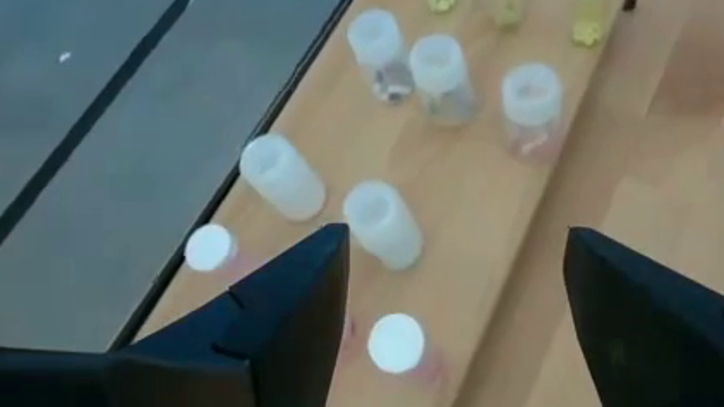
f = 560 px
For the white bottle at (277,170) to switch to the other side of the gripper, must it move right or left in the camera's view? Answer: right
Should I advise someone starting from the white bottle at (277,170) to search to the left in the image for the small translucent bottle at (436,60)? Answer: no
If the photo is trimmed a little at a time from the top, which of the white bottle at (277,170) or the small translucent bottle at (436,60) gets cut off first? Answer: the small translucent bottle
